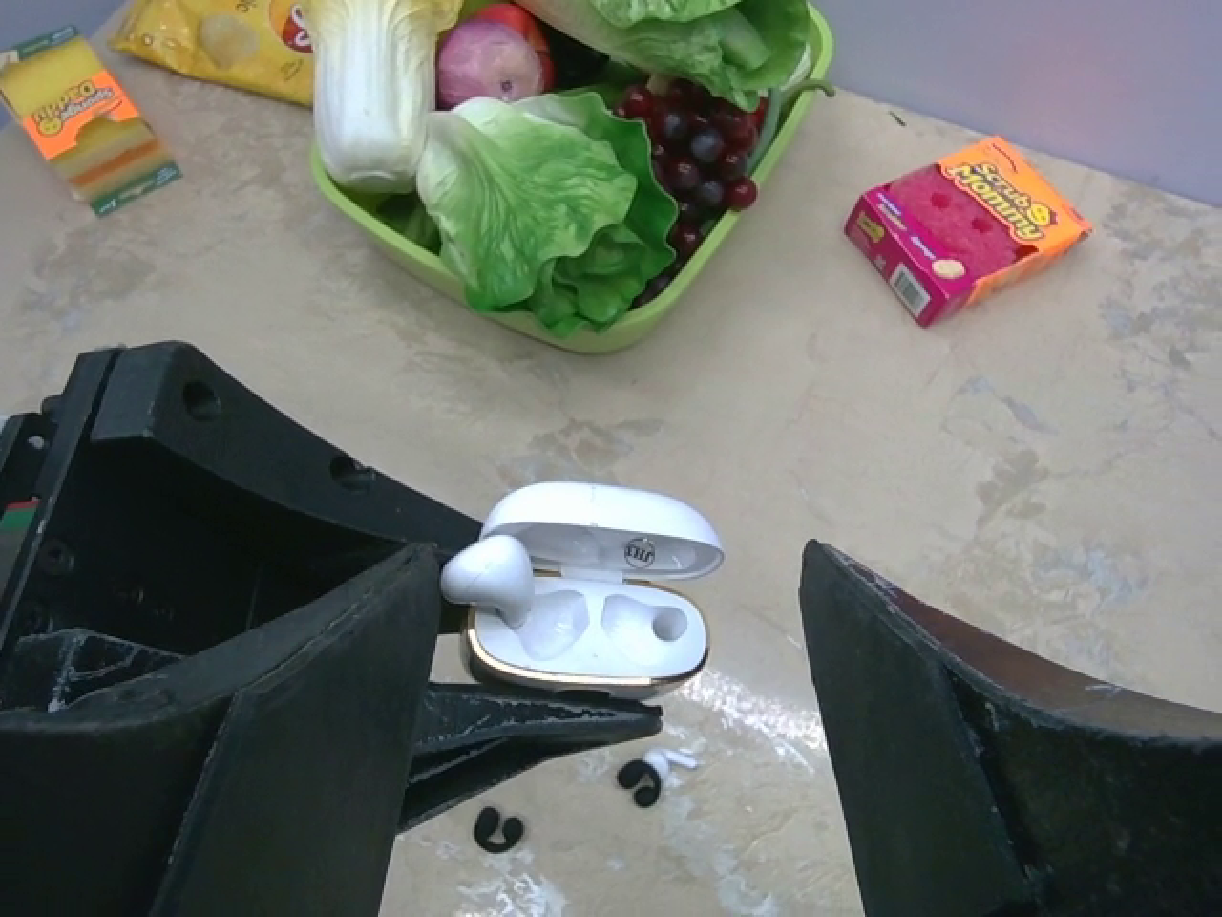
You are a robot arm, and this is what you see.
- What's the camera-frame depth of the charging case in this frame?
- Around 16.0 centimeters.
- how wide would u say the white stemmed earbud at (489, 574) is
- Maybe 1.7 centimeters.
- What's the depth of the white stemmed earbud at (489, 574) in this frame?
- Depth: 14.6 centimeters.
